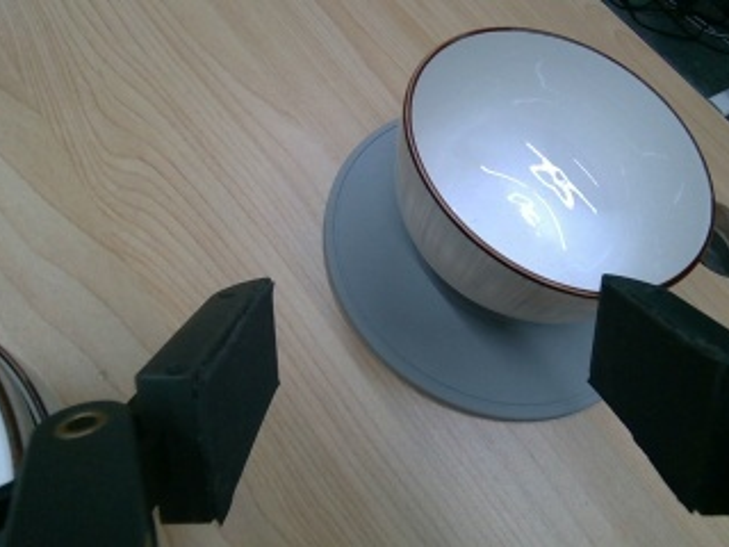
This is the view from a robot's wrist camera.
Would you say the point at (390, 28) sits under 20 cm away from the camera? Return a boolean.

false

Between the point at (488, 456) and the grey round saucer at (427, 331), what's the distance, in centimetres? Roughly is fine.

about 5 cm

Could you tell me how far apart the point at (254, 140) and the point at (390, 28) really are, in centimetres? Roughly is fine.

about 12 cm

How far into the scene is the grey round saucer at (427, 331), counting from the camera, in centimetres? Roughly is fine.

about 20 cm

